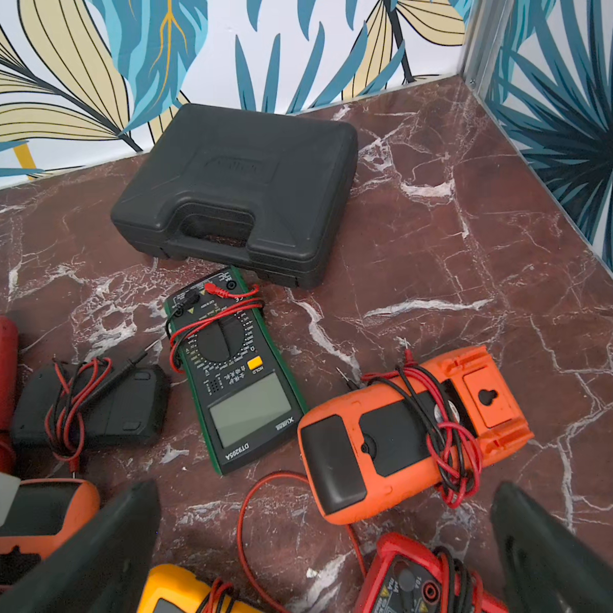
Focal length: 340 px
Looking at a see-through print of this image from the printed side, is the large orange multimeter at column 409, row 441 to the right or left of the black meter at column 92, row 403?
right

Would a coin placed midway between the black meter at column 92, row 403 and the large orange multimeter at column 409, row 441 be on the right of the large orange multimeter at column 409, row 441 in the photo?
no

